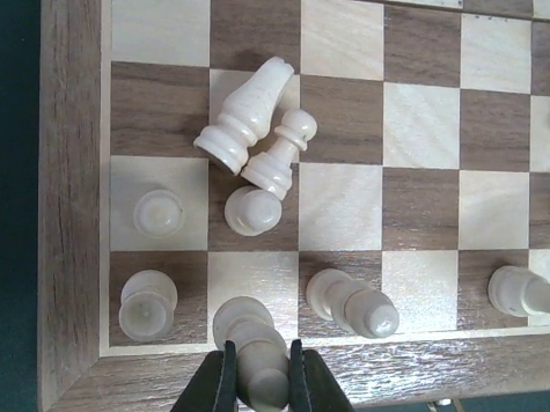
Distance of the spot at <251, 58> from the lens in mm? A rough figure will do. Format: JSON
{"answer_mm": 151}

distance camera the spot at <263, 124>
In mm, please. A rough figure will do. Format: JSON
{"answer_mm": 138}

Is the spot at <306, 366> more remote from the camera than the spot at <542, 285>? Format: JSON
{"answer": false}

